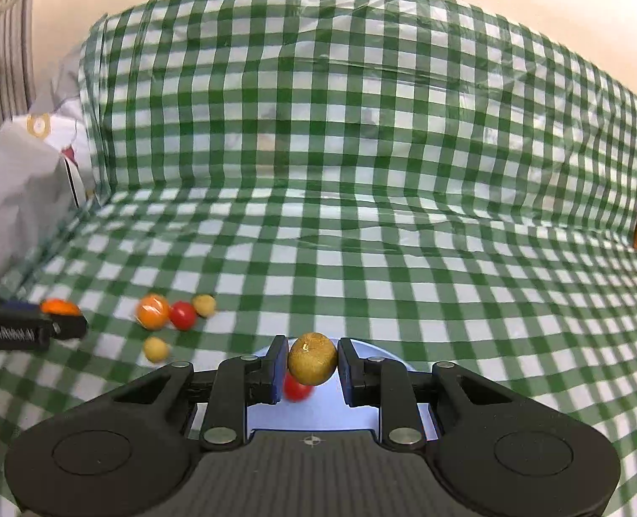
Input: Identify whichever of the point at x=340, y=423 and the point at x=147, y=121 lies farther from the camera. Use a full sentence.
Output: Comparing how far the point at x=340, y=423 and the point at x=147, y=121 are from the camera, the farther is the point at x=147, y=121.
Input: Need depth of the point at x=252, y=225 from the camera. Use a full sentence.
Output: The z-distance from the camera to the point at x=252, y=225 is 47.9 centimetres.
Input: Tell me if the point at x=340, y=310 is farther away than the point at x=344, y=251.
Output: no
